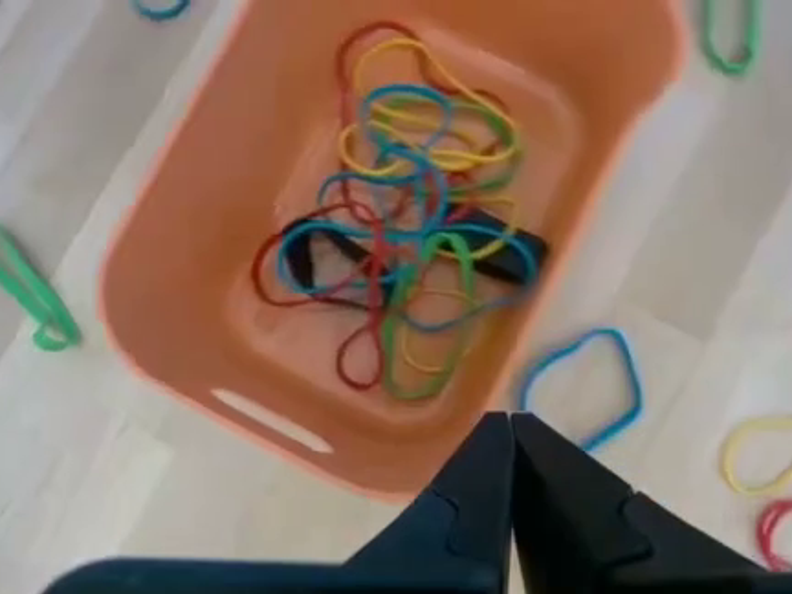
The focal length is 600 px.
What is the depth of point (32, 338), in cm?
27.5
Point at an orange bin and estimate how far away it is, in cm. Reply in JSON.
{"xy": [578, 61], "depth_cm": 25.3}
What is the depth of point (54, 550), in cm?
26.8
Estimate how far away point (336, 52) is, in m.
0.267
